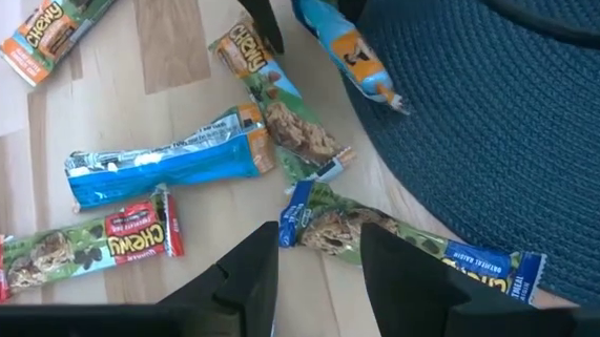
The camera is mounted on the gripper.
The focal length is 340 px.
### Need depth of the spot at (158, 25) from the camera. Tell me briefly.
The depth is 234 mm.

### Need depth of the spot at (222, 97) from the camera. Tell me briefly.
The depth is 219 mm.

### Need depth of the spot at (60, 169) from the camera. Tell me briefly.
The depth is 222 mm.

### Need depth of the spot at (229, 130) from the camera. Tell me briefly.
The depth is 187 mm.

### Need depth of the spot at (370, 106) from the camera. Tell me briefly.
The depth is 207 mm.

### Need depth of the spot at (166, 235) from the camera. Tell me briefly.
The depth is 189 mm.

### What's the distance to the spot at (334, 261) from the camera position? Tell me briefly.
Approximately 193 mm.

